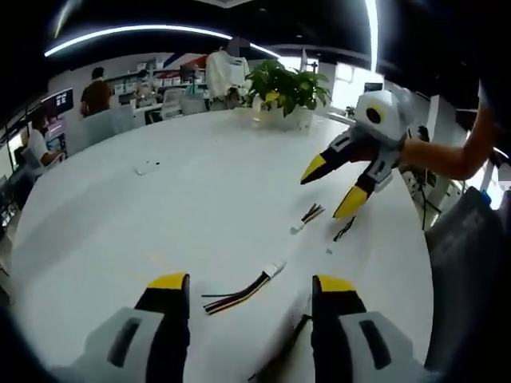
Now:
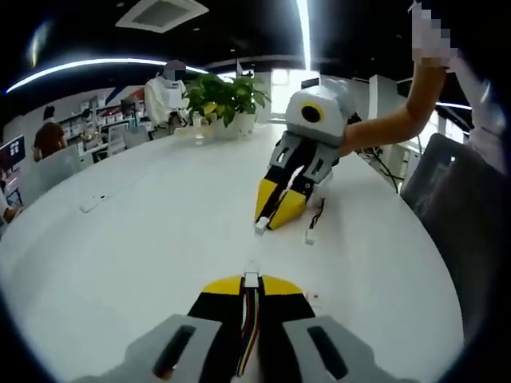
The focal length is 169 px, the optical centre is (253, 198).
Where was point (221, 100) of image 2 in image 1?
[284, 91]
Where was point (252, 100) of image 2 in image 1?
[314, 96]
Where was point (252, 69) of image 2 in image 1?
[317, 59]
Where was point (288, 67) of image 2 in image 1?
[354, 64]
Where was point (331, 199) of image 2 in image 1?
[363, 217]
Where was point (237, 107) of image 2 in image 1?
[298, 99]
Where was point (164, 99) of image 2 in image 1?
[226, 73]
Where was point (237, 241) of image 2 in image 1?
[274, 234]
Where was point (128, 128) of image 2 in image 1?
[185, 94]
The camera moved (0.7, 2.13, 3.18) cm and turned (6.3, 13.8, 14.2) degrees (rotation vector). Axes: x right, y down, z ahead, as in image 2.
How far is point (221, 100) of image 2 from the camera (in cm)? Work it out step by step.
Match in image 1: (284, 91)
Lens distortion: too large to triangulate
Estimated depth ≈ 56.6 cm
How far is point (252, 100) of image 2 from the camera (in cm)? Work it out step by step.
Match in image 1: (314, 96)
Lens distortion: too large to triangulate
Estimated depth ≈ 62.6 cm
